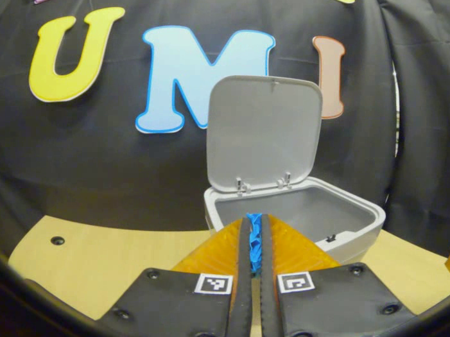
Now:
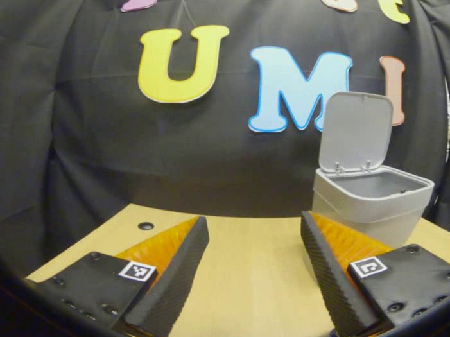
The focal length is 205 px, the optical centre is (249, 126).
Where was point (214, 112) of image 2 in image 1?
[102, 110]
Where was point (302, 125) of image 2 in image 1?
[203, 123]
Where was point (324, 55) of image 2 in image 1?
[238, 33]
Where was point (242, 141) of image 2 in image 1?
[133, 145]
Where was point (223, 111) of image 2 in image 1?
[112, 108]
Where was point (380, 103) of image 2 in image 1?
[300, 91]
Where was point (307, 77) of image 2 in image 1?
[212, 61]
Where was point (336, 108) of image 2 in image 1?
[229, 98]
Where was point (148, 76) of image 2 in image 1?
[38, 72]
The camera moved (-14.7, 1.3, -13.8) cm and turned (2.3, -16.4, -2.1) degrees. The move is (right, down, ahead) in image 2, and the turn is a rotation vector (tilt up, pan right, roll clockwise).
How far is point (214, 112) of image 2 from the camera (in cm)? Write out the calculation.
In image 1: (102, 110)
Lens distortion: too large to triangulate
Depth ≈ 70.9 cm
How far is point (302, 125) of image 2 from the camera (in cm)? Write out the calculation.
In image 1: (203, 123)
Lens distortion: small
Corrected for the turn = (203, 123) rotated by (-2.3, 16.4, 2.1) degrees = (262, 131)
Parallax in x = 262 − 302 = -40 px
Pixels from centre = 262 − 249 = 13 px
Depth = (focal length × move right − pixels from centre × move ahead) ÷ parallax = (205 × (-14.7) − 13 × (-13.8)) ÷ (-40) = (-3013.5 − (-179.4)) ÷ (-40) = -2834.1 ÷ (-40) = 70.9 cm
